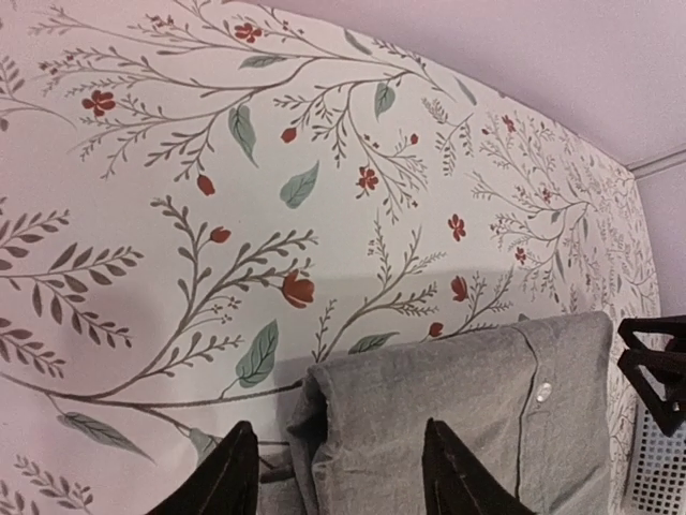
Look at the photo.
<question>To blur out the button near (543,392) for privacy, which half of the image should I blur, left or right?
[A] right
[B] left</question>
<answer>A</answer>
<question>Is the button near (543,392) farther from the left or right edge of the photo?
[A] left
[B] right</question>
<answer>A</answer>
